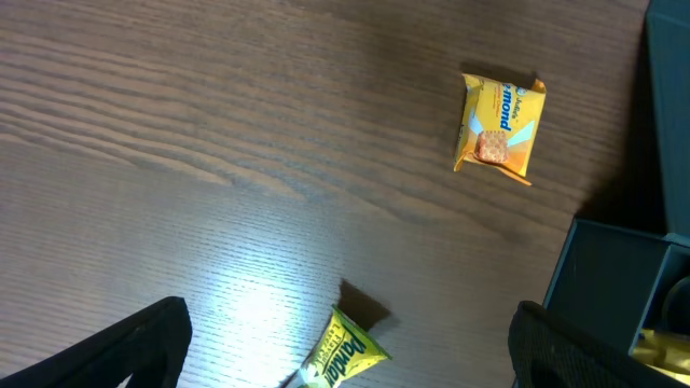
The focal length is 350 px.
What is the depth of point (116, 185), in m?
0.27
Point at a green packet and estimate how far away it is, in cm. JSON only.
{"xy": [346, 354], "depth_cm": 24.9}
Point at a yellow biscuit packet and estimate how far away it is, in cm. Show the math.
Location: (504, 107)
Opposite edges: (496, 167), (504, 83)
Apparent size = sqrt((504 - 496)^2 + (167 - 83)^2) = 84 px
Actual size: about 5.8 cm
Depth = focal length * actual size / apparent size = 350 * 5.8 / 84 = 24.2 cm
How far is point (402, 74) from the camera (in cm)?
26.6
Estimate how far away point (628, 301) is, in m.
0.21
